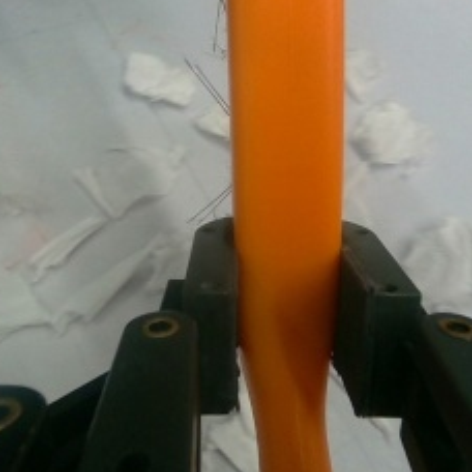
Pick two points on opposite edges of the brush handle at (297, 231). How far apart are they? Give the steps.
True size ≈ 2.1 cm
Opposite edges: (234, 231), (340, 231)
Apparent size = 340 - 234 = 106 px
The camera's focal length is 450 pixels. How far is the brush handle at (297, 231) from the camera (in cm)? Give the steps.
Distance = focal length · true size / apparent size = 450 · 2.1 / 106 = 8.9 cm
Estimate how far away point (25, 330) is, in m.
0.204
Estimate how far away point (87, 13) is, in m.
0.309
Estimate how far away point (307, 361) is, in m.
0.094
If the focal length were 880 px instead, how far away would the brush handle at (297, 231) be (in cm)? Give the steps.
Distance = focal length · true size / apparent size = 880 · 2.1 / 106 = 17.4 cm
